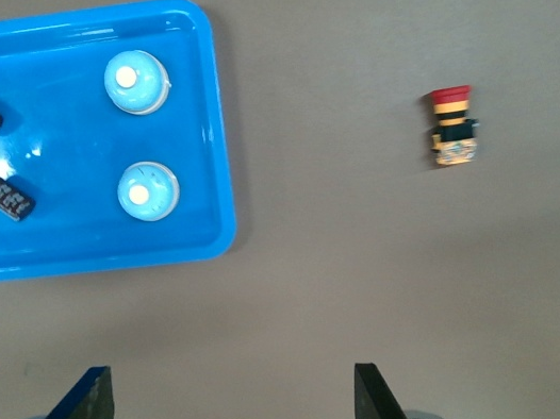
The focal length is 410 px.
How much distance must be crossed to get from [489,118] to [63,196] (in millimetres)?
473

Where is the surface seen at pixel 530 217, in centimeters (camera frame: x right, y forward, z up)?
(27.7, 46.6, -0.9)

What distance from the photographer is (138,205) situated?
41.1 cm

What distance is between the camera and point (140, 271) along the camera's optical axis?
1.530 feet

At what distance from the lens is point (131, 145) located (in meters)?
0.45

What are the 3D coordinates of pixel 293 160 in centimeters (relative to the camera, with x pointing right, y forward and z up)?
(1.4, 45.2, 5.4)

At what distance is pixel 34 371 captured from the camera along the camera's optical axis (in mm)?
482

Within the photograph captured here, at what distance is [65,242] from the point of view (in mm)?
457

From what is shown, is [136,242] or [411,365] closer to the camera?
[136,242]

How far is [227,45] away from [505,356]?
0.48 meters

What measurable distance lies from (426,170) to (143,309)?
35.8 cm

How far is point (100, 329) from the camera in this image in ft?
1.56

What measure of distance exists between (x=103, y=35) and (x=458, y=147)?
0.38 m

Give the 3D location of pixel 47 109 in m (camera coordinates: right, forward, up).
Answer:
(-0.253, 0.438, 0.110)

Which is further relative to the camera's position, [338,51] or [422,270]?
[422,270]

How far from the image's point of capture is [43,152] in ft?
1.46

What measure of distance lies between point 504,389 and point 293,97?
0.42m

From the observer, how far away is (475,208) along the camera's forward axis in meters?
0.46

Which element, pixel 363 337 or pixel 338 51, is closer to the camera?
pixel 338 51

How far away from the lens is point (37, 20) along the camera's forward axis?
1.304 ft

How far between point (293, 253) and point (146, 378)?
0.24 meters
